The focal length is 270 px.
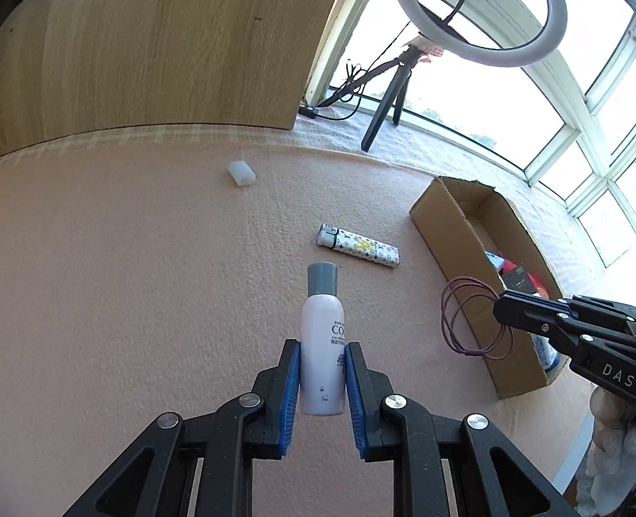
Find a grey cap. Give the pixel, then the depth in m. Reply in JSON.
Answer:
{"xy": [323, 280], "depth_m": 0.134}

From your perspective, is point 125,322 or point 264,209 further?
point 264,209

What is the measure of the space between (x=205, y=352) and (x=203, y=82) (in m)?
0.312

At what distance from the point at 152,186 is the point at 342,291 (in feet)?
0.689

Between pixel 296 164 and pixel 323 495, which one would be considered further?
pixel 296 164

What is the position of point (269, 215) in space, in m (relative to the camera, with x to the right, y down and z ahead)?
(-0.046, -0.041, 0.251)

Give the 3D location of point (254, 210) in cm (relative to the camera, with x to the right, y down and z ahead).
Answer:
(-6.0, -4.6, 25.0)

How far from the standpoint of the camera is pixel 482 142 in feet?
2.207

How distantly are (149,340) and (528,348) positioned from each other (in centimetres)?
31.6

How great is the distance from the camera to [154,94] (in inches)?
9.97

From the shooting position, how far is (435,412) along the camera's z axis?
7.44 inches

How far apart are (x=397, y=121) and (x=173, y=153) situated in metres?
0.442

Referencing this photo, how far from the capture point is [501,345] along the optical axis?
0.218m

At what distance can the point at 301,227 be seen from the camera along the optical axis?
10.04 inches

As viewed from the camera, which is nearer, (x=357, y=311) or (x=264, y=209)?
(x=357, y=311)

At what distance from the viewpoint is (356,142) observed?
1.315ft

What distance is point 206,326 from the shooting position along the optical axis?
6.88 inches

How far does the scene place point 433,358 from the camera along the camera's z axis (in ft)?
0.720
